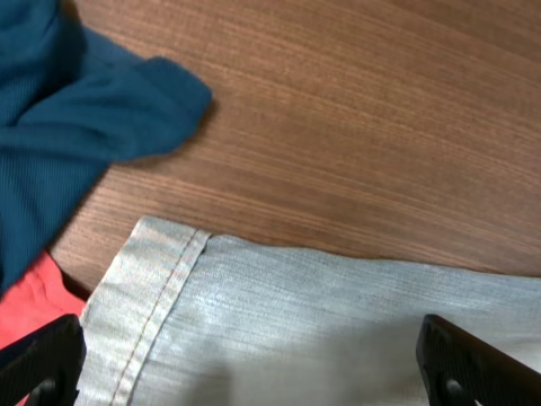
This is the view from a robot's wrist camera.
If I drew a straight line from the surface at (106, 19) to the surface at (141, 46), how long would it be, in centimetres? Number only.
2.3

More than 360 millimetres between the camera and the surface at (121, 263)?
No

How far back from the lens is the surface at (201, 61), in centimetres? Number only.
19.9

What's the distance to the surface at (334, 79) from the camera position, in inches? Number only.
8.4

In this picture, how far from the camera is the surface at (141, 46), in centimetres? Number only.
19.4

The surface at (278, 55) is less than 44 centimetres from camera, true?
Yes

